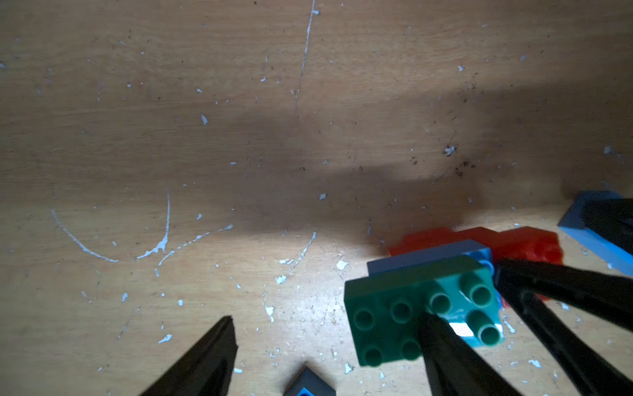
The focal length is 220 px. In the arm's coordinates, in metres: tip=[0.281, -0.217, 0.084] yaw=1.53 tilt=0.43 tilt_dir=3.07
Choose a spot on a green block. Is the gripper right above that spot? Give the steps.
Green block: pixel (387, 326)
Spot straight below the gripper: (321, 264)
Gap right in the image ≈ 0.025 m
Gap up in the image ≈ 0.005 m, ignoring height (the point only appears below the landing spot because of the viewpoint)
Image right, in the arm's axes = (cos(yaw), sin(yaw)) = (cos(1.53), sin(1.53)) = (0.041, 0.999)
Image up, in the arm's axes = (-sin(yaw), cos(yaw)) = (-0.999, 0.041)
Move = gap right × image right + gap up × image up = 0.025 × (0.041, 0.999) + 0.005 × (-0.999, 0.041) = (-0.004, 0.025) m
Target = tip + move = (0.281, -0.217) + (-0.004, 0.025) = (0.277, -0.192) m
Length of the move = √((-0.004)² + 0.025²) = 0.025 m
Lined up (within 0.02 m)? 0.025 ≥ 0.02, so no
